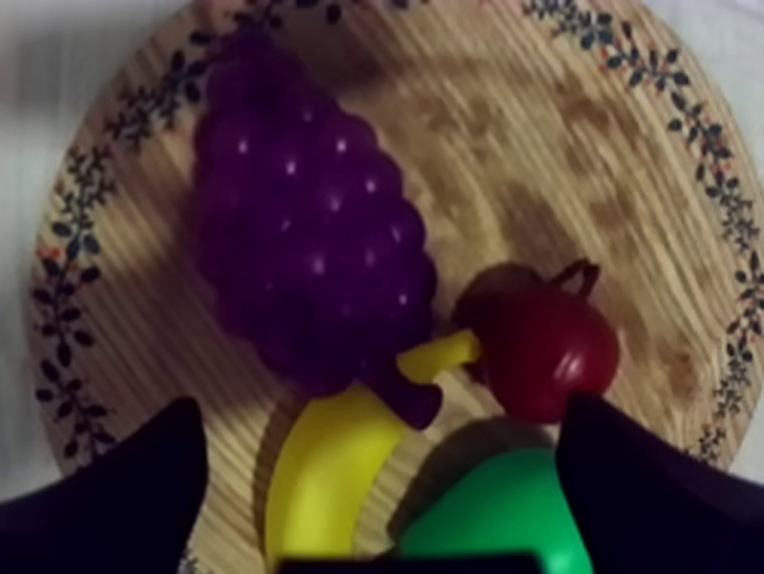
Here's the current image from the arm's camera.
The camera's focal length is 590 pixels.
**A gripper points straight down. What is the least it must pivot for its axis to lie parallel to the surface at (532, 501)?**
40°

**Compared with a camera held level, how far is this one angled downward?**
76°

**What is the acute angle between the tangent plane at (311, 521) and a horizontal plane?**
7°

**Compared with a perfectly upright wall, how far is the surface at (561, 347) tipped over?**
69°

